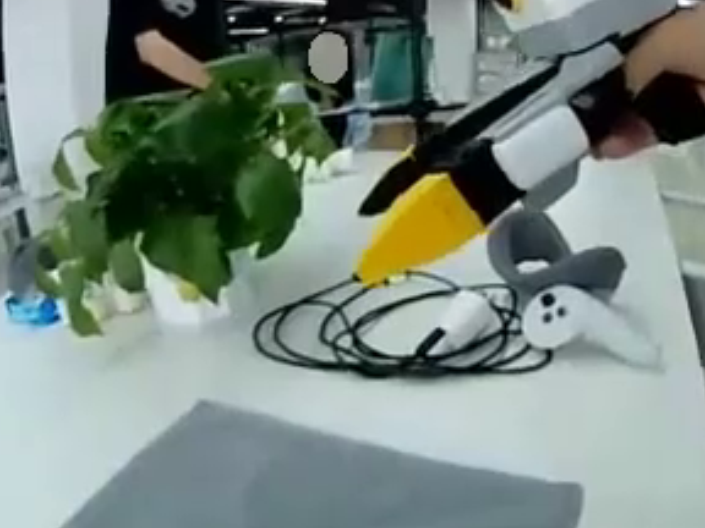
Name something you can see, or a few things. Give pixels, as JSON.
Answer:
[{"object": "plant", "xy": [187, 294]}]

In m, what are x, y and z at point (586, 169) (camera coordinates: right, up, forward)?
(0.580, 0.255, 1.215)

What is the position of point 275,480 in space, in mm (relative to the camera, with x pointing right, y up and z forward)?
(-62, -151, 350)

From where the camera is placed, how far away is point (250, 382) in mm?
480

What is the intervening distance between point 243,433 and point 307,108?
0.409 metres

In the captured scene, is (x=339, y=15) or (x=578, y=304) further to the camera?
(x=339, y=15)

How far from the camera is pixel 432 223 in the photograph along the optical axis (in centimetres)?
18.8

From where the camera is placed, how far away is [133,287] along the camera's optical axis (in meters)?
0.513

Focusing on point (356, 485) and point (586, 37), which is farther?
point (356, 485)

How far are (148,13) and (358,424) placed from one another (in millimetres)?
1430

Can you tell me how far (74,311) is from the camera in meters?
0.528

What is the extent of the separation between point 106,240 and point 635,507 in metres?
0.540

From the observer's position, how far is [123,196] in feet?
1.662

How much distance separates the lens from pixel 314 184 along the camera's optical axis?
50.81 inches

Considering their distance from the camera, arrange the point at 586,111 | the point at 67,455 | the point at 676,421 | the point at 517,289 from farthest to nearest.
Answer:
the point at 517,289
the point at 67,455
the point at 676,421
the point at 586,111

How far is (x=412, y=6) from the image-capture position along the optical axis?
1729 mm

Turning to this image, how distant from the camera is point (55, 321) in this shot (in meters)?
0.711

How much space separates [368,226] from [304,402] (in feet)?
1.654
